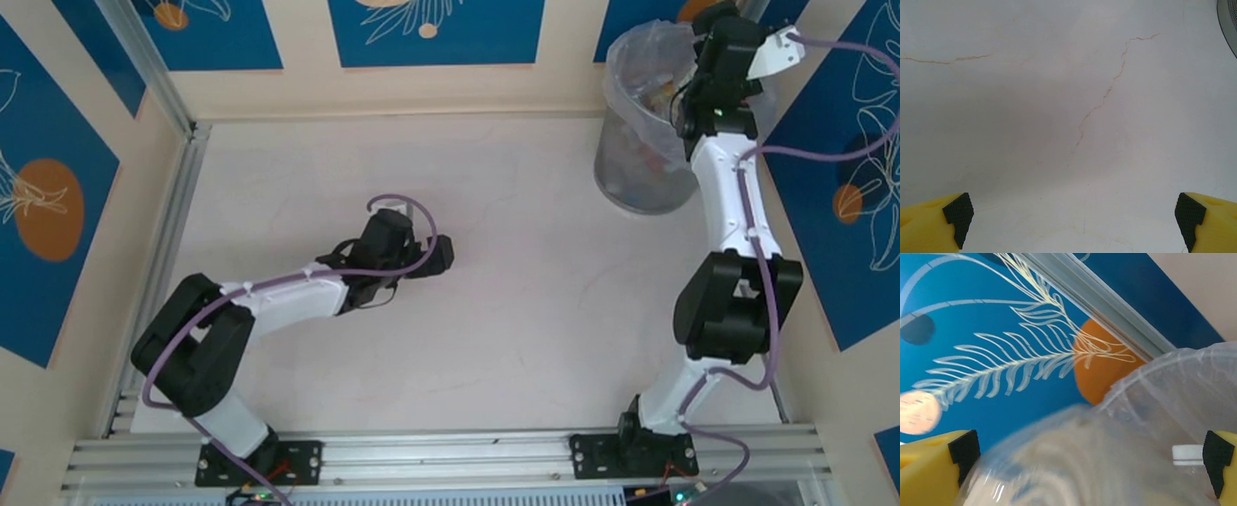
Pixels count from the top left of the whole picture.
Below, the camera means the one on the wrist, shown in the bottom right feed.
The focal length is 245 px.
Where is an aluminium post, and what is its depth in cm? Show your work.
Location: (1077, 282)
Endpoints: (1059, 291), (1082, 263)
Apparent span = sqrt((1082 - 1059)^2 + (291 - 263)^2) = 36 px
True span ≈ 4.9 cm
Distance from the camera = focal length * true span / apparent span = 245 * 4.9 / 36 = 33.3 cm
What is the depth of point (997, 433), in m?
0.32
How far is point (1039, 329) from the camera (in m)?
0.33
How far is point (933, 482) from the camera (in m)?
0.07
